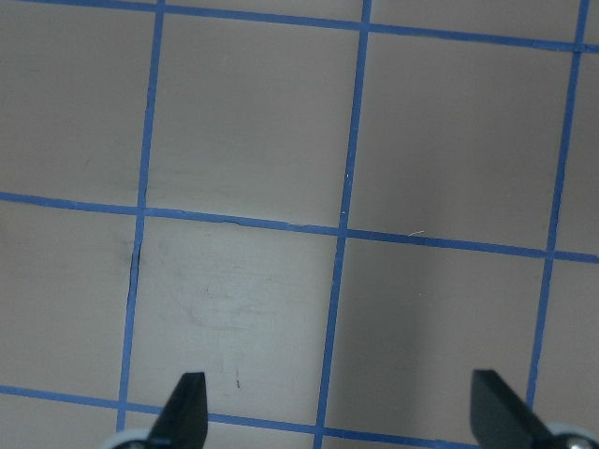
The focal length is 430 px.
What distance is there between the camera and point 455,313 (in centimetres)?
50.7

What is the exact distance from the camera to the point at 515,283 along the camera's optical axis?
50.4cm

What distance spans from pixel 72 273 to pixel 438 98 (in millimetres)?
482

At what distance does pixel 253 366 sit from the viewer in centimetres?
51.8

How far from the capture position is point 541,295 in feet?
1.650

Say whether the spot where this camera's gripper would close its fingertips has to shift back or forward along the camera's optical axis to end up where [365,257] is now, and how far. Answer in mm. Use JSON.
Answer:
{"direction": "forward", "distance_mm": 349}

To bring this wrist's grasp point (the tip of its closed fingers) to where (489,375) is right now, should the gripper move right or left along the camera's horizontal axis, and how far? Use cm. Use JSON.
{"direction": "right", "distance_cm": 4.8}

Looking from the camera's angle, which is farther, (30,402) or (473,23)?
(30,402)

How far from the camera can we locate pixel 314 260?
20.15 inches

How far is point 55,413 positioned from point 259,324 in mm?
277

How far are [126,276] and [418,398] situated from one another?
378 millimetres

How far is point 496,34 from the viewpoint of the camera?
49.6 cm

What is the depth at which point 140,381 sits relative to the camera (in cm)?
52.4

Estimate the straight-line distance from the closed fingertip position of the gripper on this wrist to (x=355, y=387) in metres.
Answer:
0.383

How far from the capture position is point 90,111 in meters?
0.516

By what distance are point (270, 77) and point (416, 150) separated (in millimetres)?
192

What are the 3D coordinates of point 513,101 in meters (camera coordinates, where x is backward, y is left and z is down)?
(-0.497, -0.241, -0.141)

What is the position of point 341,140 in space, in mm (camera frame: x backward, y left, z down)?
(-506, -44, -97)

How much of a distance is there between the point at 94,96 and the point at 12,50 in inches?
4.56

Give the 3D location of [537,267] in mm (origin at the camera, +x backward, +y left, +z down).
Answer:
(-502, -272, 50)

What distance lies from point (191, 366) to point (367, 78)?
1.314ft

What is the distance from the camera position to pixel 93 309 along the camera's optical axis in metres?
0.523

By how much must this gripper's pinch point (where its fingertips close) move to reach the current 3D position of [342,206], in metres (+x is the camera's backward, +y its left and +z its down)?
(-0.348, -0.033, -0.079)
